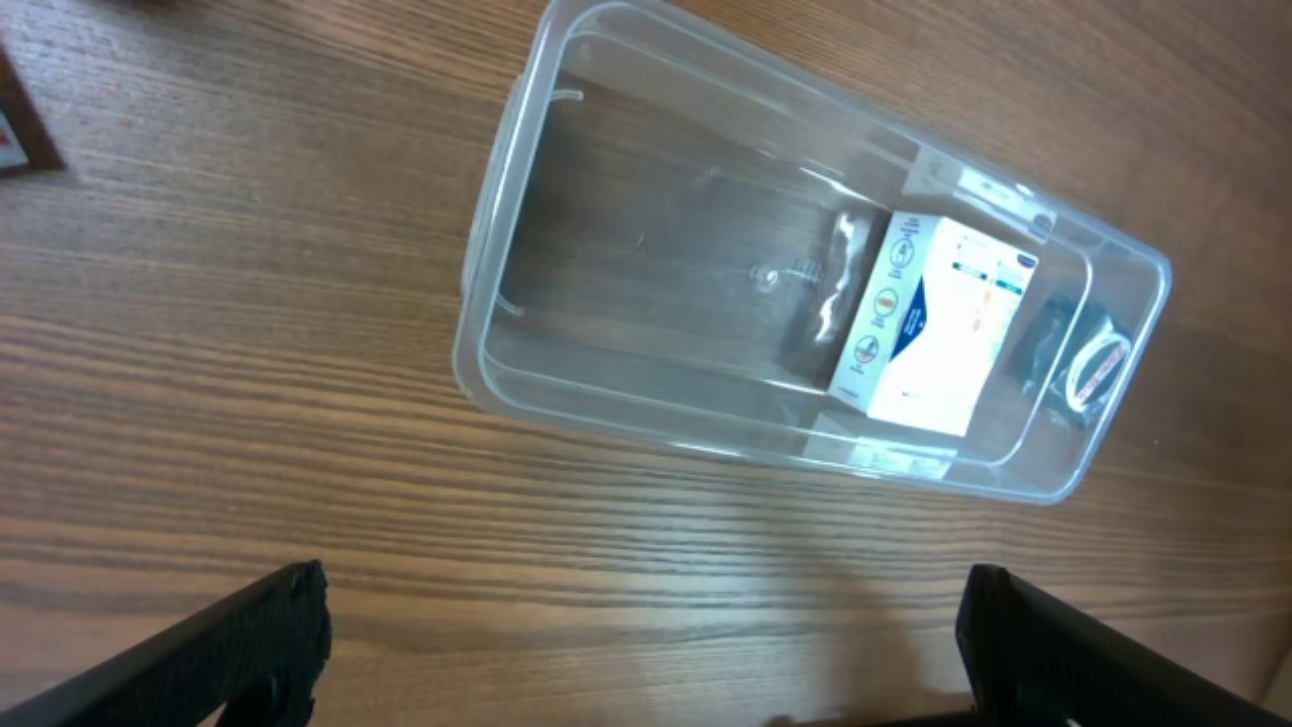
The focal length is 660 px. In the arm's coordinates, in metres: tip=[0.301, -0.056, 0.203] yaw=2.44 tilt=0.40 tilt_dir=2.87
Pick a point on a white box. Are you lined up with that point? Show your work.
White box: pixel (953, 273)
Going straight down, the gripper lands at: (469, 306)
Gap right in the image: about 0.232 m
Gap up in the image: about 0.011 m
Image right, in the arm's axes = (cos(yaw), sin(yaw)) = (cos(2.44), sin(2.44)) = (-0.764, 0.645)
Image up, in the arm's axes = (-sin(yaw), cos(yaw)) = (-0.645, -0.764)
Move = gap right * image right + gap up * image up = 0.232 * (-0.764, 0.645) + 0.011 * (-0.645, -0.764) = (-0.184, 0.141) m
Goal = tip + move = (0.301, -0.056) + (-0.184, 0.141) = (0.117, 0.085) m
Distance to move = sqrt((-0.184)^2 + 0.141^2) = 0.232 m
Lined up (within 0.02 m)? 0.232 >= 0.02, so no
